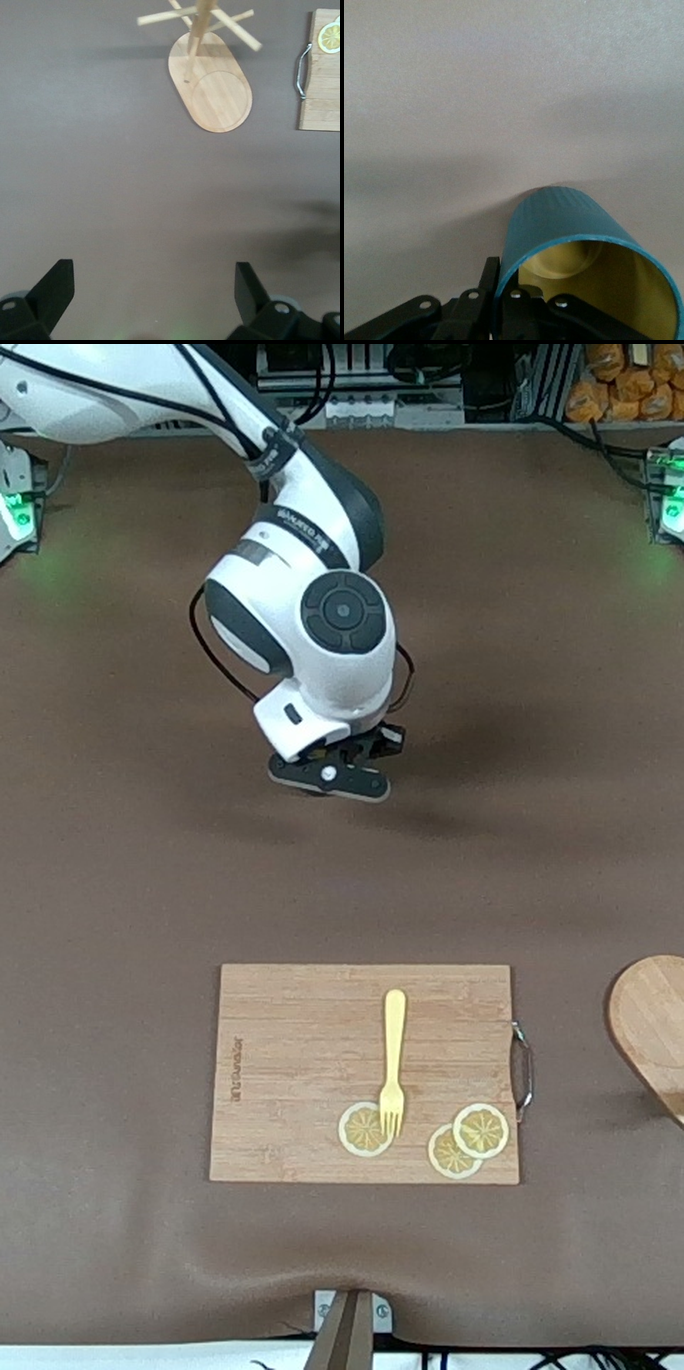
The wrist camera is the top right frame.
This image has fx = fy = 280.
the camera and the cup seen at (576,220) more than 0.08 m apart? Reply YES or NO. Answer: YES
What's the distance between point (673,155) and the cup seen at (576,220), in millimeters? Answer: ~128 mm
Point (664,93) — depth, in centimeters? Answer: ~19.7 cm
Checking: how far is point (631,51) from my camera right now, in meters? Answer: ~0.190 m
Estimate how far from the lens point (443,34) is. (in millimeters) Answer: ~185 mm
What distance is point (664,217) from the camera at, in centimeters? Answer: ~22.1 cm
